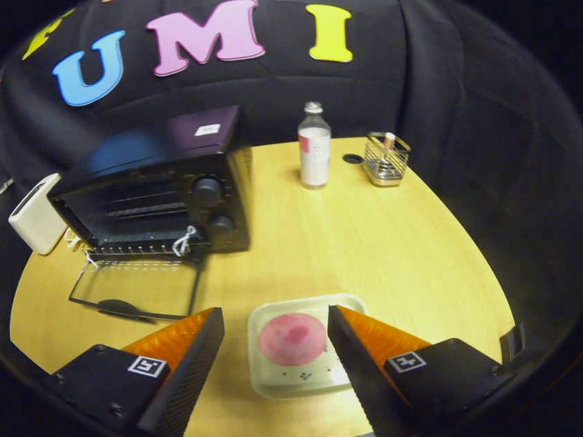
The depth of point x=197, y=300 is 29.3 cm.
Point x=384, y=269 has a depth from the camera of 31.9 cm.
The range from the camera to point x=429, y=88 is 62.0 cm.
Relative to the camera, the pale tray @ x=265, y=377 sits at a depth of 20.3 cm.
Out of point x=422, y=324 and point x=124, y=276, the one further from the camera is point x=124, y=276.
From the lens, point x=413, y=229 is about 37.7 cm away.
The z-distance from the camera to point x=346, y=219 is 40.8 cm.
A straight line from point x=422, y=324 to the pale tray @ x=265, y=377 would be 21.7 cm long.
